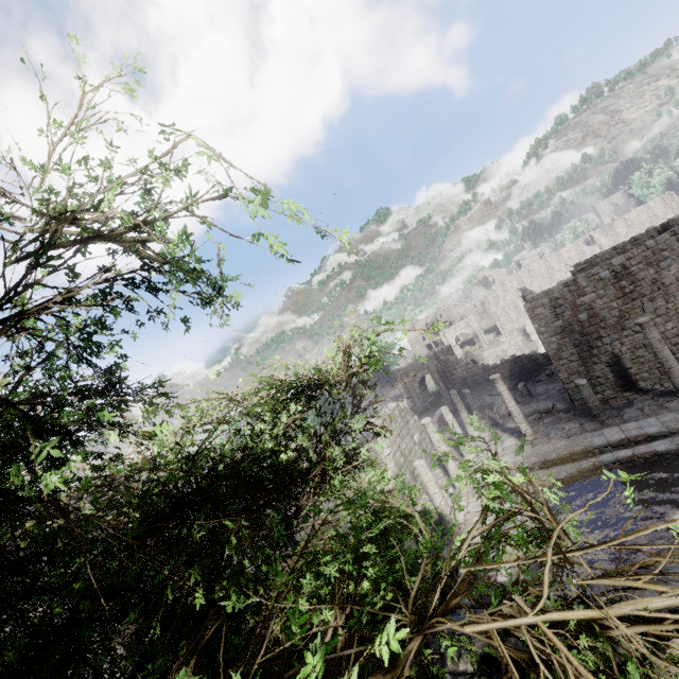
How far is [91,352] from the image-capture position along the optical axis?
7.20ft

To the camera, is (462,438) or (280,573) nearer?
(280,573)

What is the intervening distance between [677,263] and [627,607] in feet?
76.2

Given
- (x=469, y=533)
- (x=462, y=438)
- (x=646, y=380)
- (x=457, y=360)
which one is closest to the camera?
(x=469, y=533)

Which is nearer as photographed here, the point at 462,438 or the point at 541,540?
the point at 541,540

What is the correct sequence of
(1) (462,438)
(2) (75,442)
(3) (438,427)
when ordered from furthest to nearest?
(3) (438,427) > (2) (75,442) > (1) (462,438)

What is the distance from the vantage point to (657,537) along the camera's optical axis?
32.7 feet

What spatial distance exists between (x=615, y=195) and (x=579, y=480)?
90.6m

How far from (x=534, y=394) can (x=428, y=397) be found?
20.2 m

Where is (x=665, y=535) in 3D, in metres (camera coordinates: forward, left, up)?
(9.89, -9.50, -5.70)

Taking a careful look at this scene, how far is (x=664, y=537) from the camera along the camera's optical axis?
388 inches

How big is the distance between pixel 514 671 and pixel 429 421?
17.1 meters

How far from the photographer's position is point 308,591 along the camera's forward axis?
6.88 feet

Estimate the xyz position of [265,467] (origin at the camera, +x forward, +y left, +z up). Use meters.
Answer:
(4.91, 1.07, -1.85)

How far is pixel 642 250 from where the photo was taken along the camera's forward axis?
1759cm

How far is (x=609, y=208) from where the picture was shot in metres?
77.9

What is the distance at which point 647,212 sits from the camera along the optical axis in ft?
173

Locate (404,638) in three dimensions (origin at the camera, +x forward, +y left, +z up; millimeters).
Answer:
(1383, -266, -1216)

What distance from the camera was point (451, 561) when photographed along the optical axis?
1.60 metres

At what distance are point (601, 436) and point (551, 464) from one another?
2.42 meters

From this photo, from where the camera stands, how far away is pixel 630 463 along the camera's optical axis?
13.5m

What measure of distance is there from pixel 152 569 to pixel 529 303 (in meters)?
21.4

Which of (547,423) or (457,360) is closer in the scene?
(547,423)
